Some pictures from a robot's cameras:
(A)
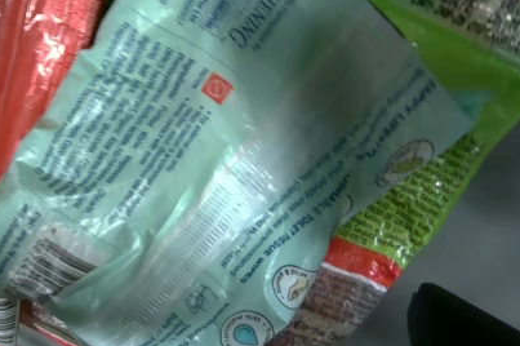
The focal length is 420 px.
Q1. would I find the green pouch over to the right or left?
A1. right

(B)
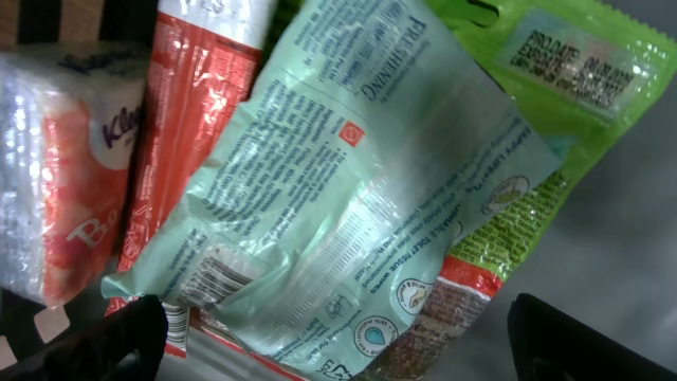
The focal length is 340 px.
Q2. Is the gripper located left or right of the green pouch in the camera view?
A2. left

